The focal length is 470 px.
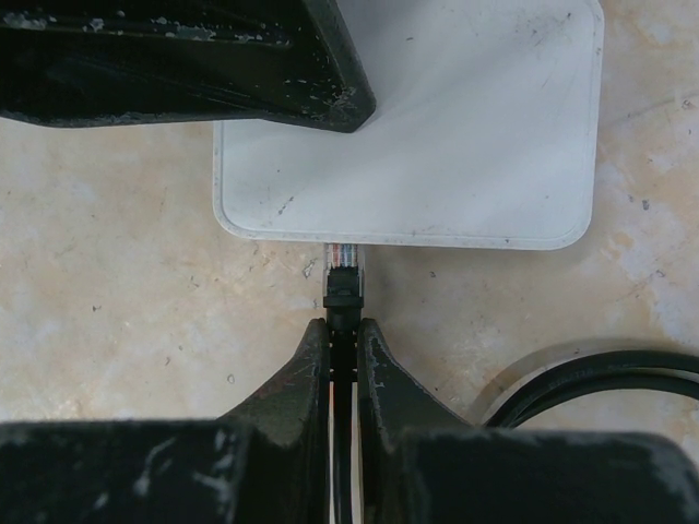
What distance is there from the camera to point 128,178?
158mm

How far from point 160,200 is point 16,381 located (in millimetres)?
85

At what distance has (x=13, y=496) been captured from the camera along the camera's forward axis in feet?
0.102

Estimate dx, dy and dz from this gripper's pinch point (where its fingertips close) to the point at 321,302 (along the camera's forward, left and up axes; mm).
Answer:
(7, 9, 8)

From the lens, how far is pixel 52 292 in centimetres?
16.5

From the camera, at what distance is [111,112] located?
0.095 meters

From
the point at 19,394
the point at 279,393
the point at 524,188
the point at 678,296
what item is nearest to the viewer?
the point at 279,393

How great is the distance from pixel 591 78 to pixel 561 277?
0.195 ft

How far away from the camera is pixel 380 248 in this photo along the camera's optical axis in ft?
0.500

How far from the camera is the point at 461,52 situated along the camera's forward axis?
0.403 feet

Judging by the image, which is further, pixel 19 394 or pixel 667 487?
pixel 19 394

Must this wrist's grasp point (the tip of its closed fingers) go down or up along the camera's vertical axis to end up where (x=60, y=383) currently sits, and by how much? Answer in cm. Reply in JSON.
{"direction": "down", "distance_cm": 2.1}

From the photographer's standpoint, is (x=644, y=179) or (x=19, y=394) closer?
(x=644, y=179)

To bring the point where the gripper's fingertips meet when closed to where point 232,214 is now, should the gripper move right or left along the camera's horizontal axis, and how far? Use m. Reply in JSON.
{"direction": "left", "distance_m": 0.033}

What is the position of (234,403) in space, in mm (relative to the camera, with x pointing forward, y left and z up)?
(162, 39, -48)

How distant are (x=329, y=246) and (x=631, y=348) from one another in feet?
0.334

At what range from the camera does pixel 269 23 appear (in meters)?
0.090

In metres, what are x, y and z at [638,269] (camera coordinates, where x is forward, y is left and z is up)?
(0.145, -0.091, -0.002)

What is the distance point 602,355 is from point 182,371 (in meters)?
0.138

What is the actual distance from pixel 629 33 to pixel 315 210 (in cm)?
10.9

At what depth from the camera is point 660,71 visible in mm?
139

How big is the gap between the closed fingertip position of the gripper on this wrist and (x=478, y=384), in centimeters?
4.7

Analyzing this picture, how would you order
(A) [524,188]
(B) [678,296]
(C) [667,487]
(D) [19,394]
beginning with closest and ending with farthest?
1. (C) [667,487]
2. (A) [524,188]
3. (B) [678,296]
4. (D) [19,394]

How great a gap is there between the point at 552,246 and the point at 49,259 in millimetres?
162

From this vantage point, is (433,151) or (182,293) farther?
(182,293)

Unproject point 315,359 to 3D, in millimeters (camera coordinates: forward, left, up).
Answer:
(106, 8, -22)

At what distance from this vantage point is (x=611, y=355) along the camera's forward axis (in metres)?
0.146
